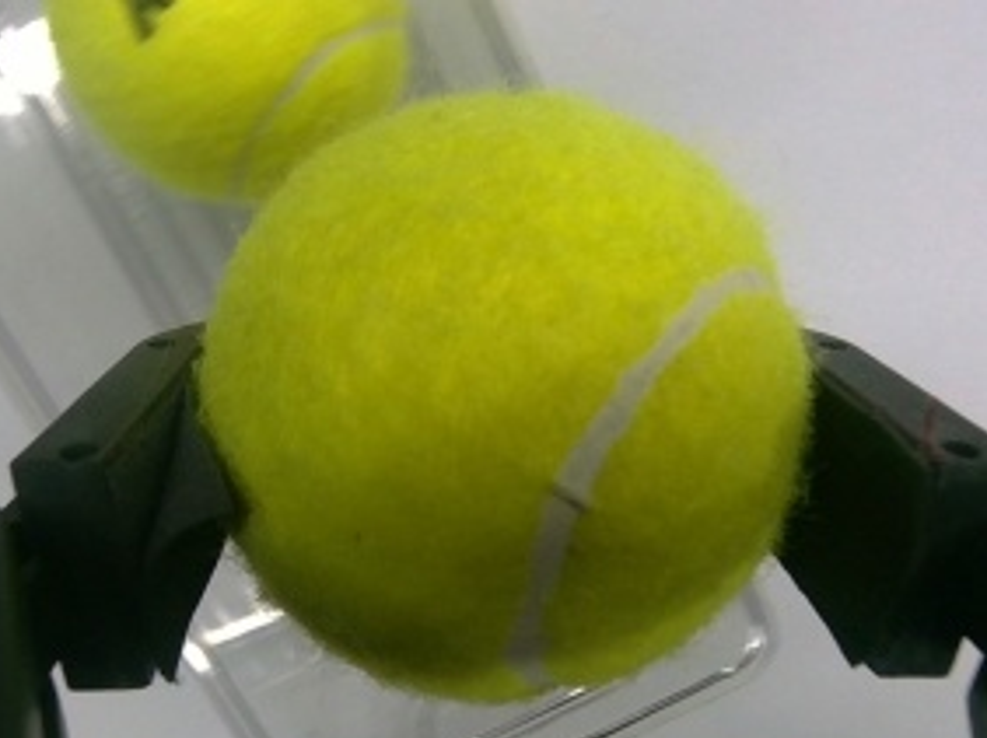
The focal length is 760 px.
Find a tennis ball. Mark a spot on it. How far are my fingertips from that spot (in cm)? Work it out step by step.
Where the fingertips would meet: pixel (488, 387), depth ≈ 10.8 cm
Tennis ball: pixel (502, 375), depth ≈ 6.8 cm
Ahead = object depth - fingertip depth = 6.8 - 10.8 = -4.0 cm
Right of the fingertips ≈ -0.1 cm
Down from the fingertips ≈ 0.1 cm
Distance = sqrt(ahead^2 + right^2 + down^2) = sqrt((-4.0)^2 + (-0.1)^2 + 0.1^2) = 4.0 cm
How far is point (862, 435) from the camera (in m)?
0.08
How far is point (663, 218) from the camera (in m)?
0.07
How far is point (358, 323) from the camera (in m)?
0.07
